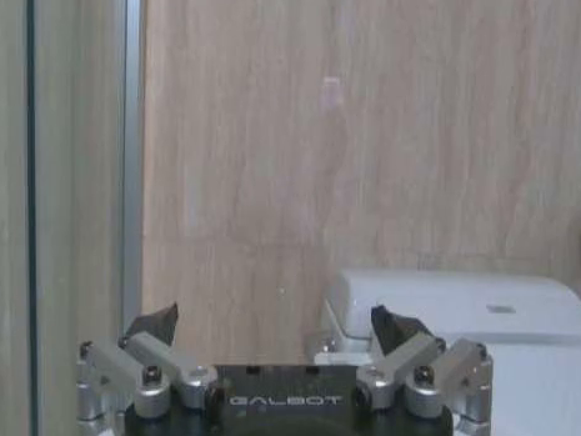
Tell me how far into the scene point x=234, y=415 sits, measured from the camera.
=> 4.5 inches from the camera.
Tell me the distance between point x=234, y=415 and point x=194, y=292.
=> Close to 27.8 inches.
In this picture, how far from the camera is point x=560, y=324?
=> Approximately 23.5 inches.
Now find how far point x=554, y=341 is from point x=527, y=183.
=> I'd say 16.5 inches.
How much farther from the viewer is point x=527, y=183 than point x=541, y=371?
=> That's about 15.7 inches.
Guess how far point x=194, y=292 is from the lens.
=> Somewhere near 31.3 inches.
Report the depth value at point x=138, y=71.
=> Roughly 28.0 inches.
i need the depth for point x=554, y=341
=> It's roughly 22.3 inches from the lens.
